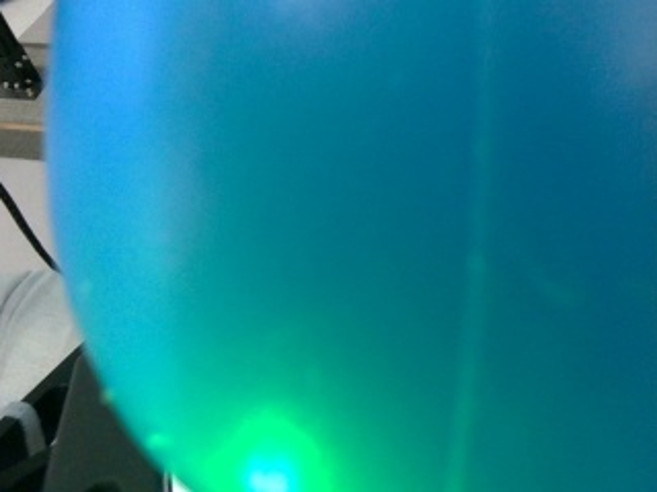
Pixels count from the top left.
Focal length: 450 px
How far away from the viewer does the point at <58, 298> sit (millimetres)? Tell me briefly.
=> The point at <58, 298> is at a depth of 400 millimetres.
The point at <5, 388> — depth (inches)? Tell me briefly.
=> In this image, the depth of the point at <5, 388> is roughly 13.3 inches.
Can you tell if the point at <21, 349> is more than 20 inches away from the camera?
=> no
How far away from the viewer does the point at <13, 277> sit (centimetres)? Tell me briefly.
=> The camera sees the point at <13, 277> at a depth of 41.9 centimetres.
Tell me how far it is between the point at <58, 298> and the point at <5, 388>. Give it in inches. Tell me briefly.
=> The distance of the point at <58, 298> from the point at <5, 388> is about 3.6 inches.
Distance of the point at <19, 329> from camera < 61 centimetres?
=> yes
